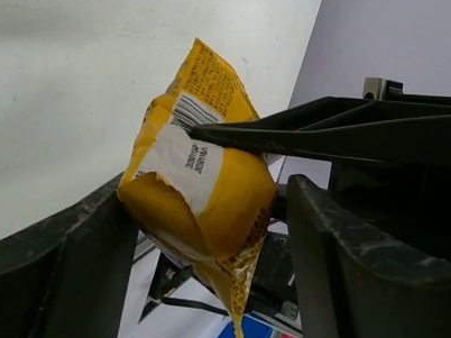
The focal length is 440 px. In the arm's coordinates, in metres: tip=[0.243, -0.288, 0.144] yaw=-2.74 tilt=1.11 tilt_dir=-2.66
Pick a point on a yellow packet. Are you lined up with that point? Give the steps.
Yellow packet: at (200, 195)
Spot straight below the gripper: (212, 181)
Gap right in the image ~ -0.014 m
Gap up in the image ~ 0.011 m (measured in the arm's xy plane; from this camera angle, the point appears below the landing spot)
Image right, in the arm's axes = (cos(yaw), sin(yaw)) = (cos(-2.74), sin(-2.74)) = (-0.920, -0.391)
Image up, in the arm's axes = (-sin(yaw), cos(yaw)) = (0.391, -0.920)
Move = gap right * image right + gap up * image up = -0.014 * (-0.920, -0.391) + 0.011 * (0.391, -0.920) = (0.017, -0.005) m
Target = tip + move = (0.243, -0.288) + (0.017, -0.005) = (0.260, -0.293) m
Distance to move = sqrt(0.017**2 + (-0.005)**2) = 0.018 m
Lined up (within 0.02 m)? 0.018 < 0.02, so yes
